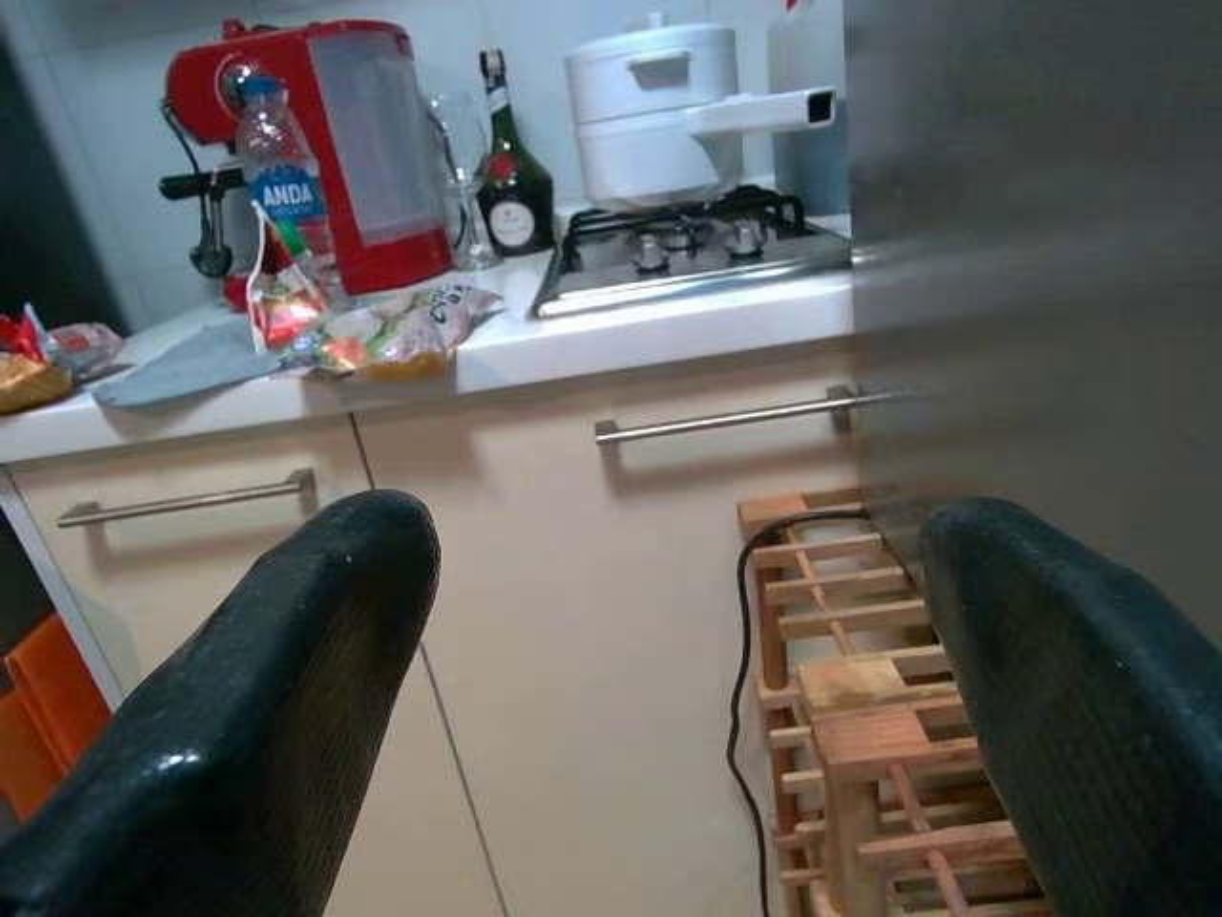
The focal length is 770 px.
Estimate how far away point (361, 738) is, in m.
0.08
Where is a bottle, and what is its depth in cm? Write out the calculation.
Position in the image: (273, 151)
Endpoints: (249, 76), (319, 284)
Apparent size = √((319 − 249)² + (284 − 76)²) = 219 px
Actual size ≈ 18.3 cm
Distance from the camera = focal length × actual size ÷ apparent size = 770 × 18.3 ÷ 219 = 64.3 cm
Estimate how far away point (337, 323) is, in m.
0.56
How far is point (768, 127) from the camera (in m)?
0.71
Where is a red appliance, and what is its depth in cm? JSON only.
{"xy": [346, 71], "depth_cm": 80.4}
